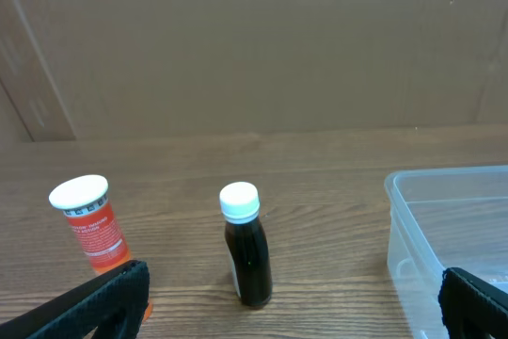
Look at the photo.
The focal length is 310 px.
The side offset from the fingertips to the dark bottle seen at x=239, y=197 works out to 1.6 inches left.
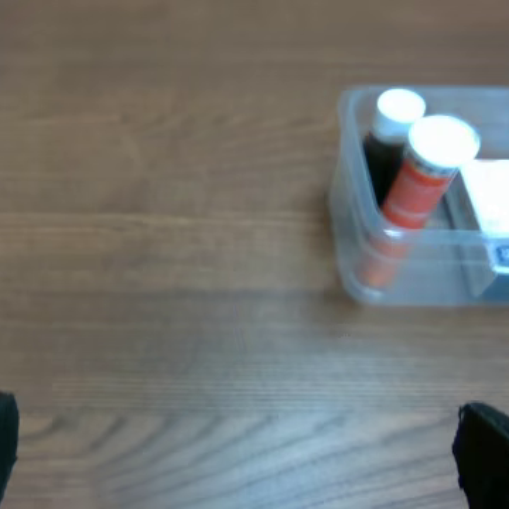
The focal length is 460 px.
The side offset from the fingertips to the dark bottle works out to 4.0 inches right.
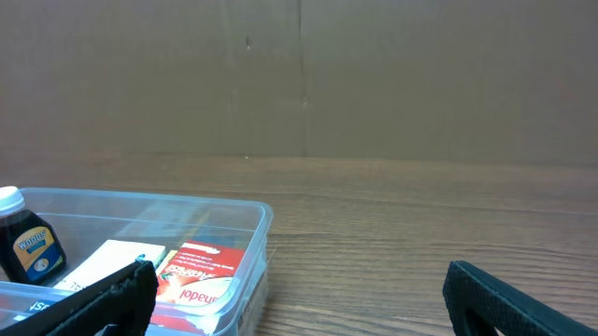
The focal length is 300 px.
The side offset from the fingertips to the dark bottle works out to 11.5 inches left.
